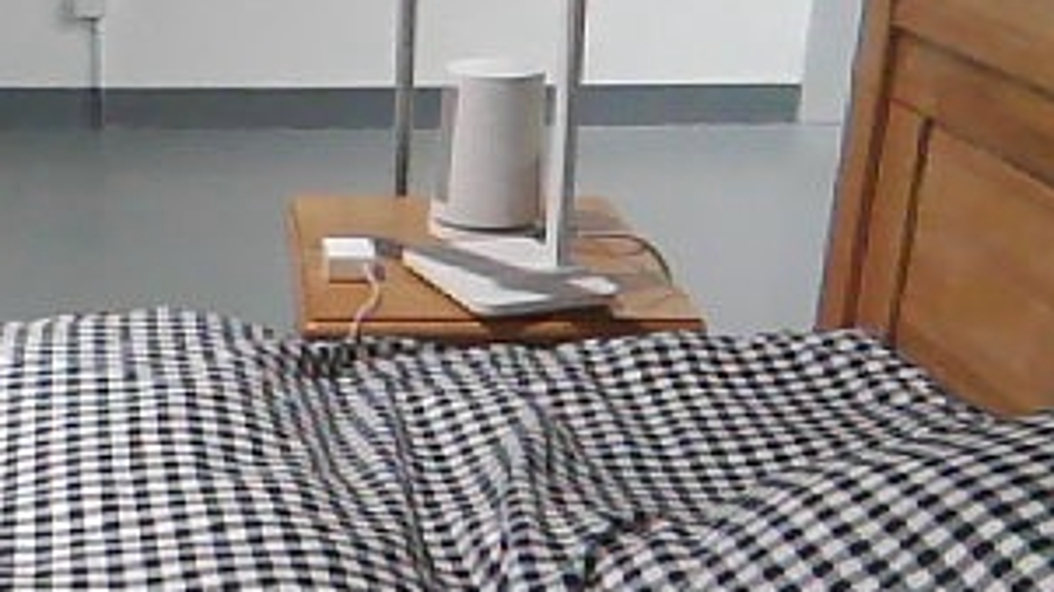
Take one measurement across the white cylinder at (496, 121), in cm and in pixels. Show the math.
True size ≈ 17.4 cm
Opposite edges: (490, 227), (500, 63)
Apparent size = sqrt((500 - 490)^2 + (227 - 63)^2) = 164 px
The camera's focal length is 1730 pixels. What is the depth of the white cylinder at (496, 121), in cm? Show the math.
Distance = focal length * true size / apparent size = 1730 * 17.4 / 164 = 183.5 cm
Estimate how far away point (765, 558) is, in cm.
92.5
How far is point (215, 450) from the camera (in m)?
1.151
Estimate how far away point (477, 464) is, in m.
1.228
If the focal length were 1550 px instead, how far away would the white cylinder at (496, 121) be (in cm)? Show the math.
Distance = focal length * true size / apparent size = 1550 * 17.4 / 164 = 164.5 cm
